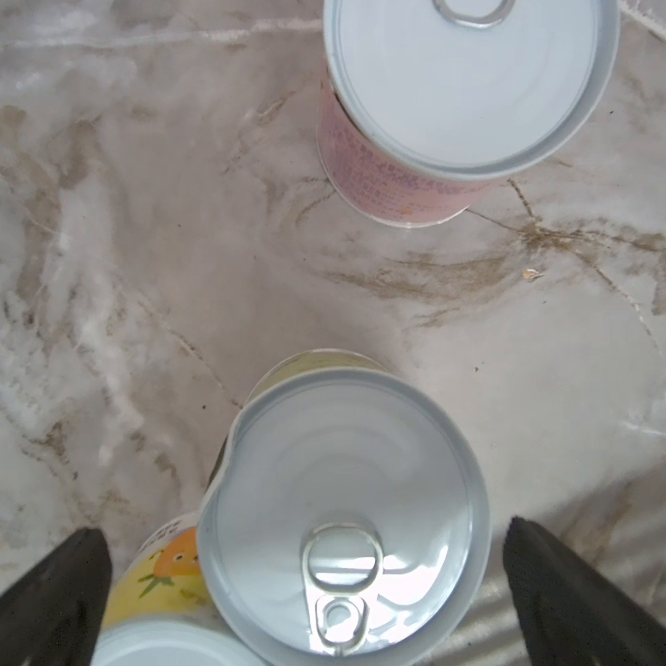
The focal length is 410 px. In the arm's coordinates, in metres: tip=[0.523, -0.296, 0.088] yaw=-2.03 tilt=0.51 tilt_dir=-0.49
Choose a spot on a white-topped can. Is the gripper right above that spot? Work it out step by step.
White-topped can: pixel (472, 19)
Spot straight below the gripper: (307, 526)
Offset right in the image ~ 0.042 m
Offset up in the image ~ 0.119 m
Image right, in the arm's axes = (cos(yaw), sin(yaw)) = (cos(-2.03), sin(-2.03)) = (-0.443, -0.896)
Image up, in the arm's axes = (-sin(yaw), cos(yaw)) = (0.896, -0.443)
Move = offset right * image right + offset up * image up = 0.042 * (-0.443, -0.896) + 0.119 * (0.896, -0.443) = (0.088, -0.090) m
New position = tip + move = (0.523, -0.296) + (0.088, -0.090) = (0.611, -0.386) m
Length of the move = sqrt(0.088**2 + (-0.090)**2) = 0.126 m
Lined up (within 0.02 m)? 0.126 >= 0.02, so no
